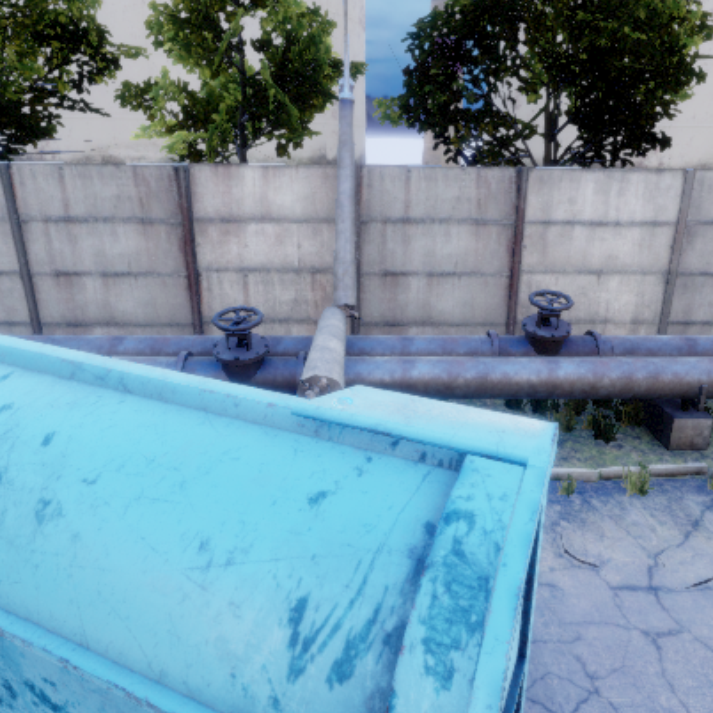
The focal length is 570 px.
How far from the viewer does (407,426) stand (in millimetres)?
2822

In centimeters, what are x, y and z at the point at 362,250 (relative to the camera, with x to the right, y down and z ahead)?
(13, -192, 1006)

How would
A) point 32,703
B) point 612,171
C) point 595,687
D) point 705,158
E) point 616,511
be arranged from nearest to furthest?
point 32,703
point 595,687
point 616,511
point 612,171
point 705,158

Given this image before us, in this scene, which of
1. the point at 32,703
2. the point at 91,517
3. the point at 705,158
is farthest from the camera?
the point at 705,158

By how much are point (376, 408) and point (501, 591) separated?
1.16m

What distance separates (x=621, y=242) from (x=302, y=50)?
942cm

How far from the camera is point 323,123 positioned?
251 feet

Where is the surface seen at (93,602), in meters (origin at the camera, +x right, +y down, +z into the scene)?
(-1.18, 1.10, 2.71)

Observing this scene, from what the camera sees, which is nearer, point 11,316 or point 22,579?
point 22,579

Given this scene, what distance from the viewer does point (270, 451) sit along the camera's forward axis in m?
2.93

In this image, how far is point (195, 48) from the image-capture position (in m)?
14.1

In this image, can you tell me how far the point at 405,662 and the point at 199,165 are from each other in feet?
29.9

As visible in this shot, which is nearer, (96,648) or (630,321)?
(96,648)

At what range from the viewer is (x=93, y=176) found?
950 cm

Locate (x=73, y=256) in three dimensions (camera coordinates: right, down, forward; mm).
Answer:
(-4931, -1790, 10074)

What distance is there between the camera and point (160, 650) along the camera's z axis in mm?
2529

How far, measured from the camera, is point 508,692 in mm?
2639

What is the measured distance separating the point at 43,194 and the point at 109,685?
9.24 meters

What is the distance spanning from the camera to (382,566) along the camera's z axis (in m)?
2.37

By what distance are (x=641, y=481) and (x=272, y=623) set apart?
6.19m

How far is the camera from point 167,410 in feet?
10.9

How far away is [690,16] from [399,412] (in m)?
13.5
